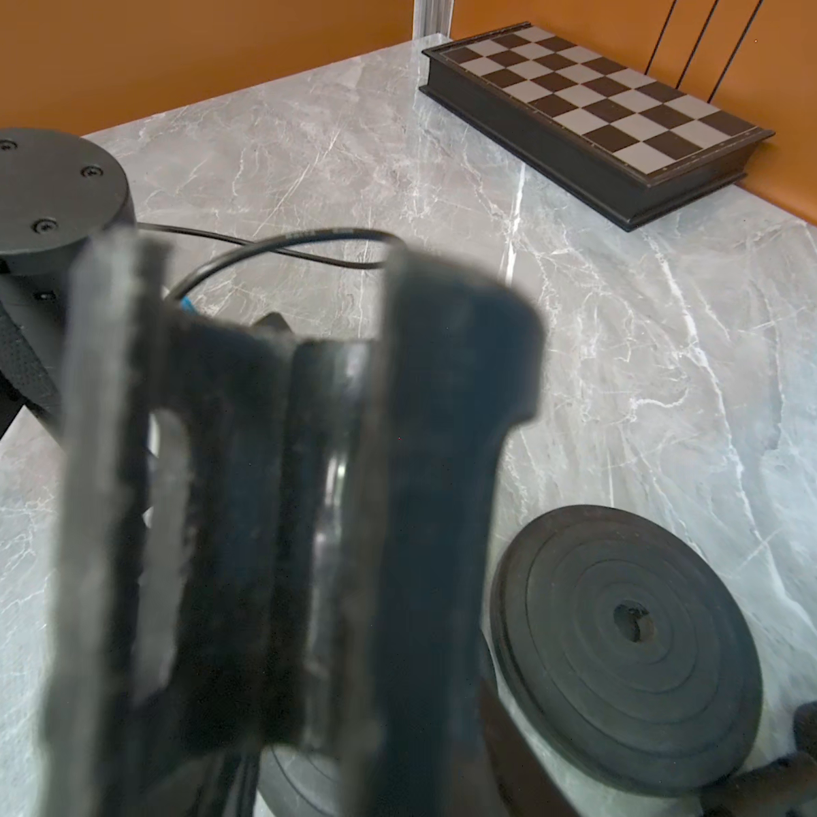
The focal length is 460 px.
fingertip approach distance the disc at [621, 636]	7 cm.
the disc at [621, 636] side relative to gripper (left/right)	Right.
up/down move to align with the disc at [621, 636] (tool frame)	Down by 9 cm.
